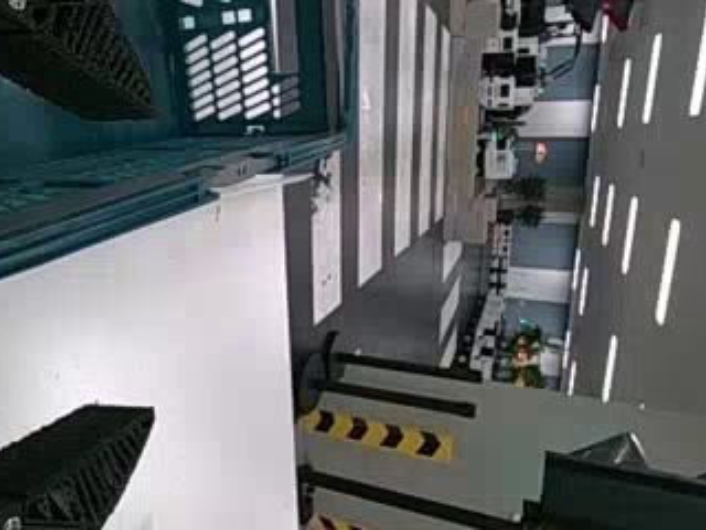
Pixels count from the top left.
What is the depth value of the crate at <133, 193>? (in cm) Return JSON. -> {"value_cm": 17.8}
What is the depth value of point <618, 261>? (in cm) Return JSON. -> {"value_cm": 843.4}
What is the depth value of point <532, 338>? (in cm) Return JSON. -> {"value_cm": 1031.9}
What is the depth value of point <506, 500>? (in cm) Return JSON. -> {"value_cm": 232.7}
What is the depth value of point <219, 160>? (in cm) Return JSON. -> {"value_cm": 25.4}
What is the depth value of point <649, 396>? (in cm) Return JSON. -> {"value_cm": 586.7}
